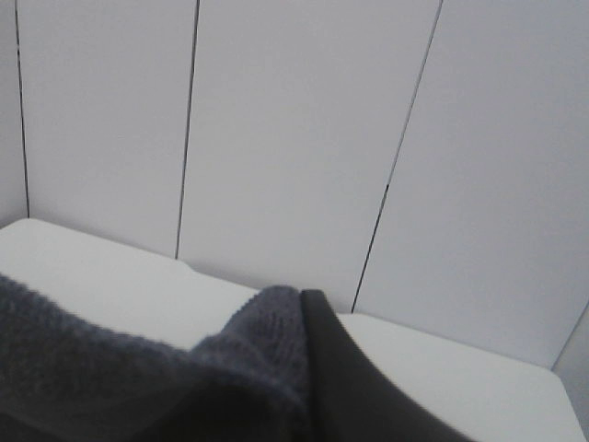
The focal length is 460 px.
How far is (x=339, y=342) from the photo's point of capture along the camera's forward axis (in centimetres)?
9.1

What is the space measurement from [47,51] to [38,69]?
0.041 metres

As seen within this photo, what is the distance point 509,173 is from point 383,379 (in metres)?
0.667

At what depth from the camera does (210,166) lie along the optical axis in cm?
78.8

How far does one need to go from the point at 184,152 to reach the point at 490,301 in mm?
572

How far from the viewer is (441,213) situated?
2.358 ft

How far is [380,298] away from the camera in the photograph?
818mm

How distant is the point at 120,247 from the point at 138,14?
1.438ft

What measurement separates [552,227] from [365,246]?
278 millimetres

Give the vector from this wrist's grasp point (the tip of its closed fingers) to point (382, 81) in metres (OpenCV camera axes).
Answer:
(0.125, -0.207, 0.537)

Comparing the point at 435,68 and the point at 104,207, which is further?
the point at 104,207

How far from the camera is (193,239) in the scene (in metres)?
0.866

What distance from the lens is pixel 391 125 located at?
0.679 m

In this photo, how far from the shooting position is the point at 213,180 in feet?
2.617

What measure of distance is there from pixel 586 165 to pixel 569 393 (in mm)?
406

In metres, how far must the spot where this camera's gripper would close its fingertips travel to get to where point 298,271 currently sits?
0.719

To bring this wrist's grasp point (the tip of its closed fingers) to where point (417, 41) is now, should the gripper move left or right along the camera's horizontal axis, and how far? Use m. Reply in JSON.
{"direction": "right", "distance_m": 0.166}

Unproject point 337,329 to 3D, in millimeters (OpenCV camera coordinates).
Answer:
(9, 25, 94)

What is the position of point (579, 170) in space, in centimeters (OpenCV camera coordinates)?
(39.5, -4.8, 64.5)

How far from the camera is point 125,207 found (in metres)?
0.877

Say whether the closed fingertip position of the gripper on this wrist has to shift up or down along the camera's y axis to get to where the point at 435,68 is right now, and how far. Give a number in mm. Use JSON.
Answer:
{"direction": "up", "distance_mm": 219}

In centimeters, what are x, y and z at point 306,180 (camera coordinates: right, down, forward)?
(1.9, -4.1, 75.1)

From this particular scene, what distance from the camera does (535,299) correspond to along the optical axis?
74.5 cm

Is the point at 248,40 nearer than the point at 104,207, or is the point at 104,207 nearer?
the point at 248,40
